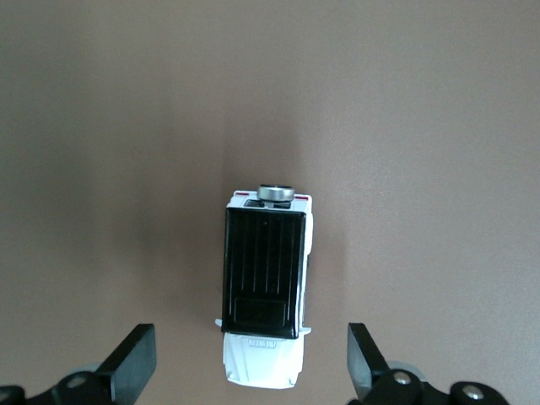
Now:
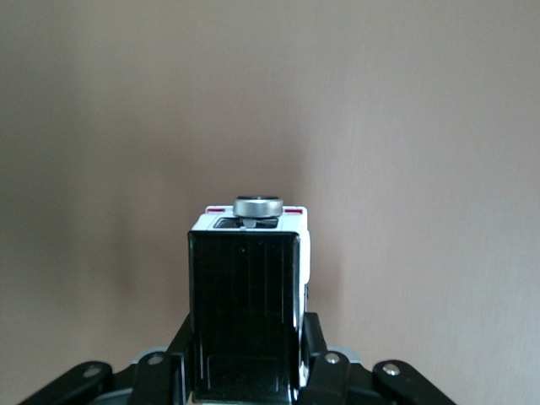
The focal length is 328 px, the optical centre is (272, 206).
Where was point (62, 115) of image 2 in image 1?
[130, 165]
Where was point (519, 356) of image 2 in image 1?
[497, 360]
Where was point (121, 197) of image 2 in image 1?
[176, 230]
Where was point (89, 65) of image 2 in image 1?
[150, 126]
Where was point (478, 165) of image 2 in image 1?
[466, 207]
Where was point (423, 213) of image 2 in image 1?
[419, 245]
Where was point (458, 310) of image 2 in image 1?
[448, 323]
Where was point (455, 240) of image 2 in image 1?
[446, 267]
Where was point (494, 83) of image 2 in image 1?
[479, 141]
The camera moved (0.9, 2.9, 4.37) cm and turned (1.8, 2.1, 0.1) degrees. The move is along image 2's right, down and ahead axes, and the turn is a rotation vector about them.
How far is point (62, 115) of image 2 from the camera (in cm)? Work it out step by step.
Match in image 1: (130, 165)
Lens distortion: small
Corrected for the turn = (130, 165) rotated by (-1.8, -2.1, -0.1) degrees = (116, 175)
Disparity in y = 175 − 115 = 60 px
Pixels from centre = 175 − 206 = -31 px
Depth = (focal length × move down − pixels from centre × move ahead) / disparity = (328 × 2.9 − (-31) × 4.37) / 60 = (951.2 − (-135.47)) / 60 = 1086.67 / 60 = 18.1 cm
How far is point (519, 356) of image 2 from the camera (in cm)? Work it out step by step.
Match in image 1: (497, 360)
Lens distortion: small
Corrected for the turn = (497, 360) rotated by (-1.8, -2.1, -0.1) degrees = (483, 368)
Disparity in x = 483 − 519 = -36 px
Pixels from centre = 483 − 272 = 211 px
Depth = (focal length × move right − pixels from centre × move ahead) / disparity = (328 × 0.9 − 211 × 4.37) / (-36) = (295.2 − 922.07) / (-36) = -626.87 / (-36) = 17.4 cm
